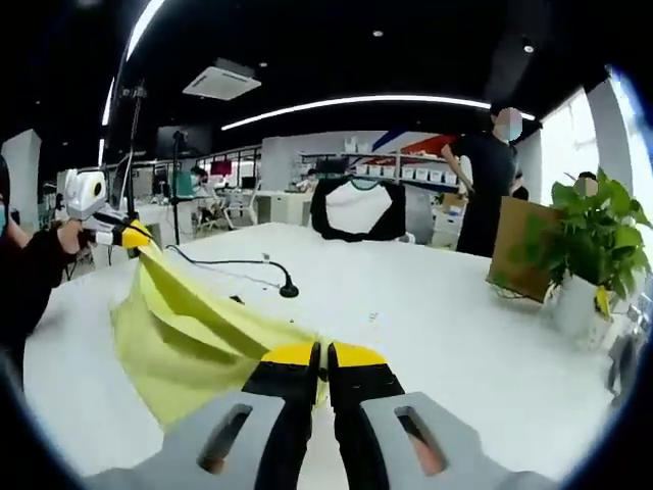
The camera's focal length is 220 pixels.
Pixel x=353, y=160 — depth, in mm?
Its depth is about 4996 mm.
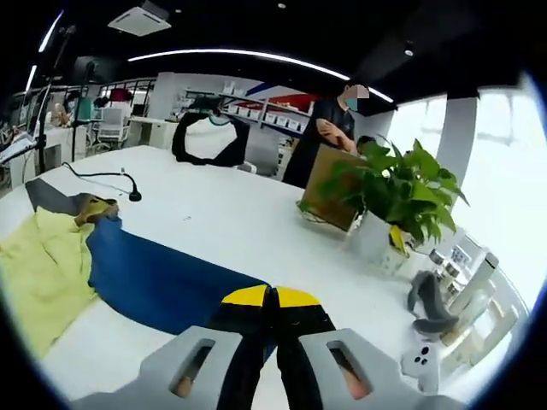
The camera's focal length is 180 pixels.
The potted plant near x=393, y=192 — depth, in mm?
Its depth is about 339 mm.
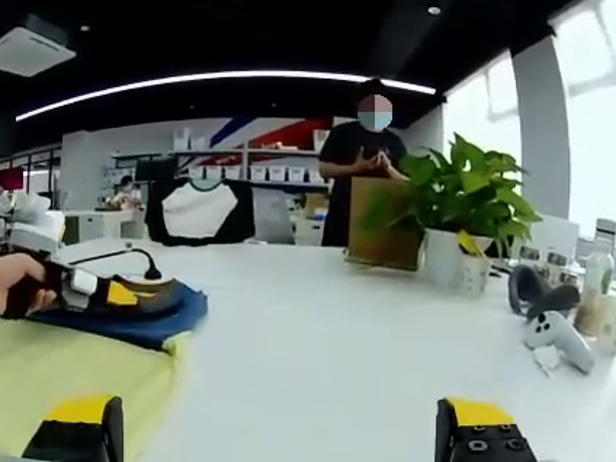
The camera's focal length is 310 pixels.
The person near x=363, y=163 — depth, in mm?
Its depth is about 1575 mm.
